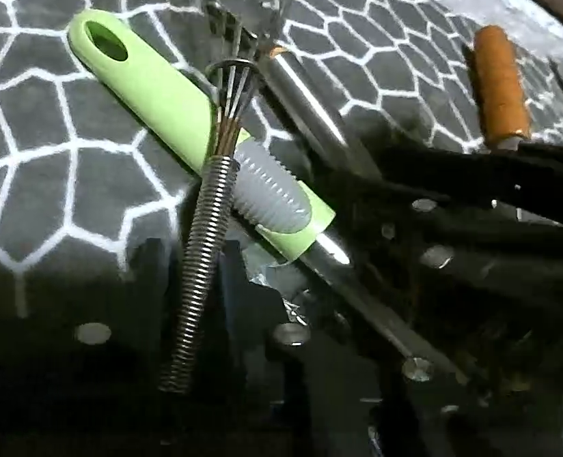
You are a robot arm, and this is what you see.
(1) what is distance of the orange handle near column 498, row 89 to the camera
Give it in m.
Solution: 0.223
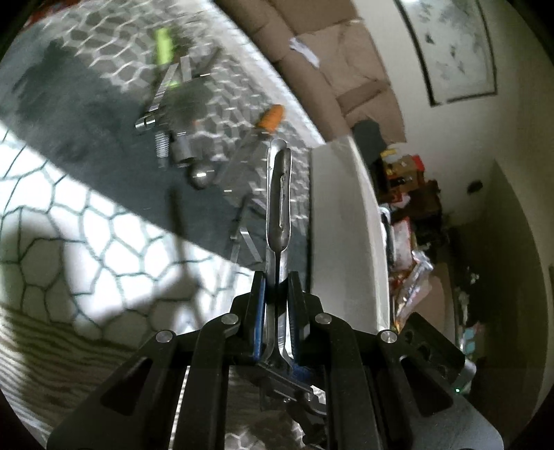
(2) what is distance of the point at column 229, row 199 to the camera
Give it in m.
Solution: 0.219
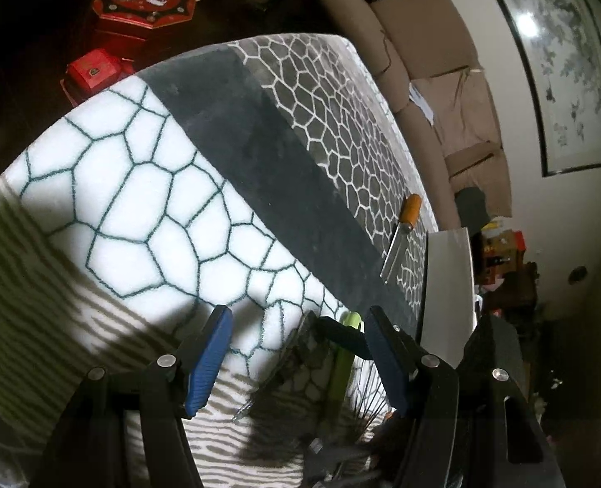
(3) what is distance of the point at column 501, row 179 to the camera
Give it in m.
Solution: 1.386
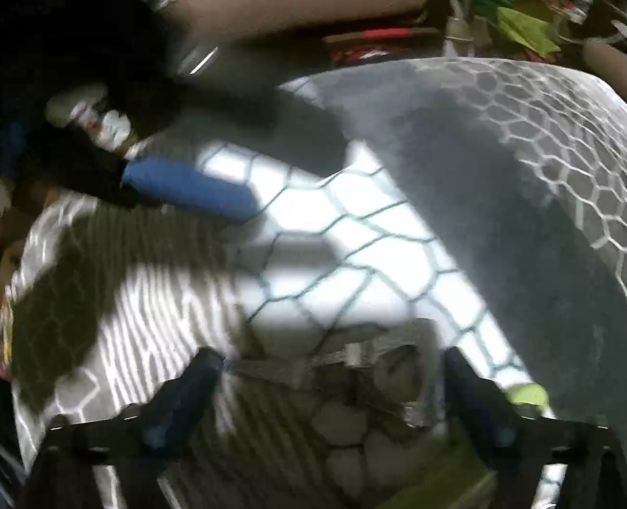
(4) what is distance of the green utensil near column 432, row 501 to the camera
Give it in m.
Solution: 0.074
